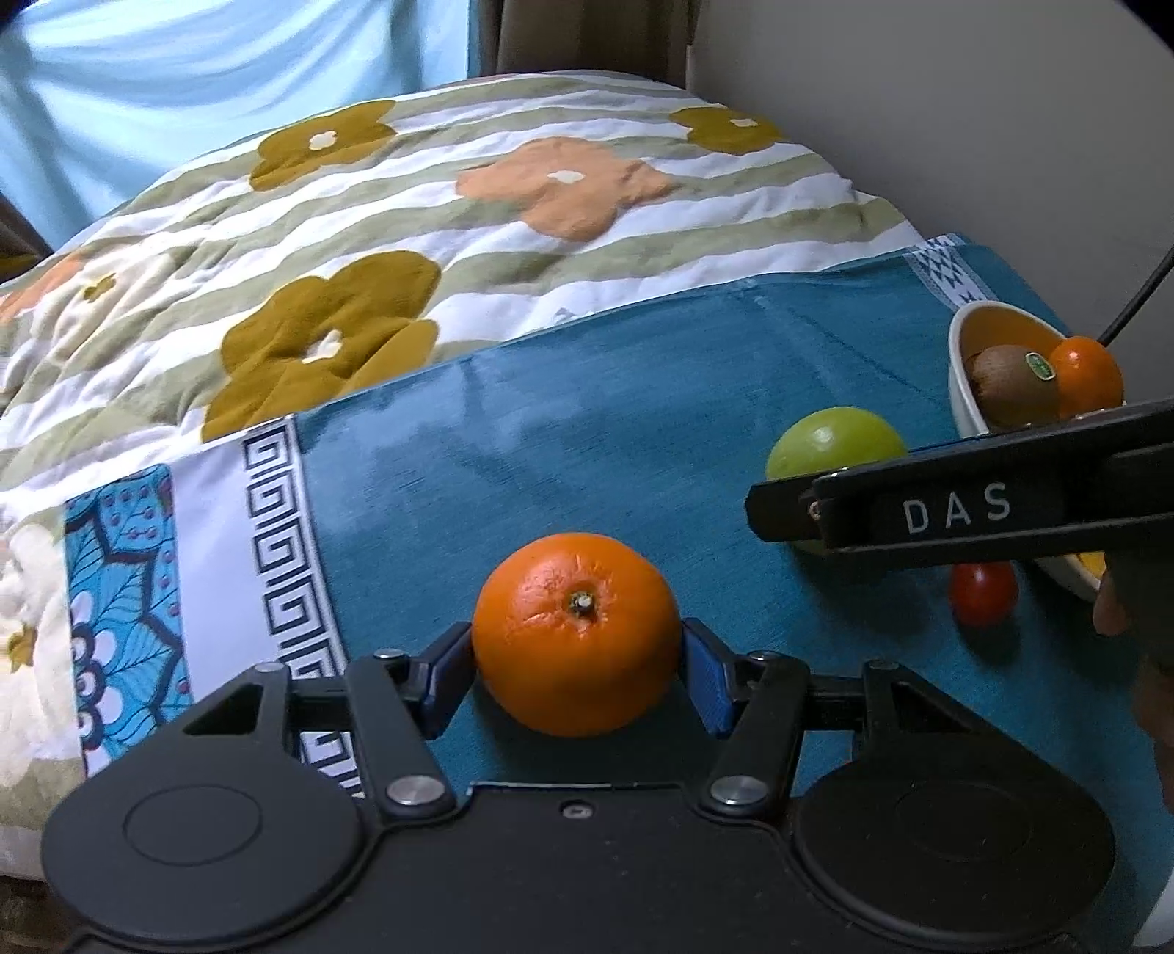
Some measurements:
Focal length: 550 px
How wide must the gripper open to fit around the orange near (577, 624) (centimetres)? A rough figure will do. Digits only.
5
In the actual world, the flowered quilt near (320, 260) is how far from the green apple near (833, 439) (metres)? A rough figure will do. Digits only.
0.60
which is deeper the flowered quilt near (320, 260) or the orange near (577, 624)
flowered quilt
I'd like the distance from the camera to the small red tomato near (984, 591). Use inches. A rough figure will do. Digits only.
6
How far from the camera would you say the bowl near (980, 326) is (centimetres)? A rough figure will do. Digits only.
24
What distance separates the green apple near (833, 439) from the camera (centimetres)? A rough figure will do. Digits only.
16
